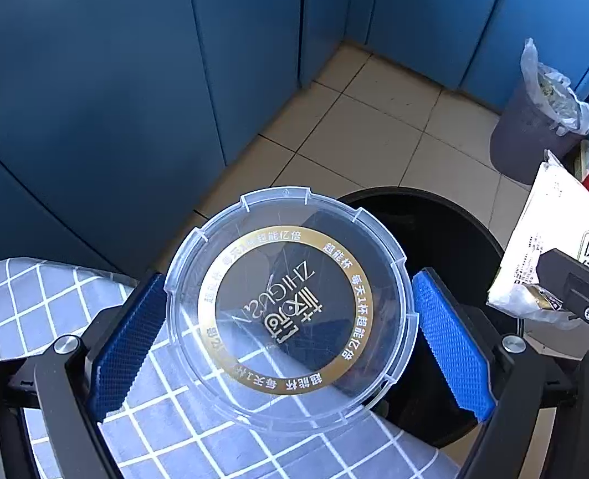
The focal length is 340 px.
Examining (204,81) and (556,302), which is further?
(204,81)

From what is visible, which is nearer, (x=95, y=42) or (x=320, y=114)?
(x=95, y=42)

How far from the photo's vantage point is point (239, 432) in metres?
0.147

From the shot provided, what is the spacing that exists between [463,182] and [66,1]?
1.032 m

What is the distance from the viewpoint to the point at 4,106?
255 millimetres

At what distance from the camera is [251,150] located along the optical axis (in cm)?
93.7

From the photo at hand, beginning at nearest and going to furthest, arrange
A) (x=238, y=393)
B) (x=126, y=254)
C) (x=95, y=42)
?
(x=238, y=393), (x=95, y=42), (x=126, y=254)

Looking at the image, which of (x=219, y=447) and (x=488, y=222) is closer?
(x=219, y=447)

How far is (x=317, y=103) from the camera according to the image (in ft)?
3.343

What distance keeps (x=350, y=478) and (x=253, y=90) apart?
0.790 m

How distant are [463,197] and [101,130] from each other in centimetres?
91.9

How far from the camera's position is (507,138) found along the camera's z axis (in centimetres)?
86.4

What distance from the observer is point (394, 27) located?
961 millimetres

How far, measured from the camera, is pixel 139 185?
575 millimetres

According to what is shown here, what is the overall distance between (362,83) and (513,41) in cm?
54.9

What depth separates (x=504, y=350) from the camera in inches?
2.77

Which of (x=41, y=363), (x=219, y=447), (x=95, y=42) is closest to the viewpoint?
(x=41, y=363)

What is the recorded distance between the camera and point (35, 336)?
0.155 meters

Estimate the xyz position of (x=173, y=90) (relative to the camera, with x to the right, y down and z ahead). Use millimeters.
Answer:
(-207, -248, 514)

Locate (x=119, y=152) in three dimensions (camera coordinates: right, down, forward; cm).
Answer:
(-28.0, -13.2, 48.3)

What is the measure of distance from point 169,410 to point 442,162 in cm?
100.7

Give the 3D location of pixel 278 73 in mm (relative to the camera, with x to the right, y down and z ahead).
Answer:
(-41, -428, 813)

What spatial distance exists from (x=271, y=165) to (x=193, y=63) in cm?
43.3
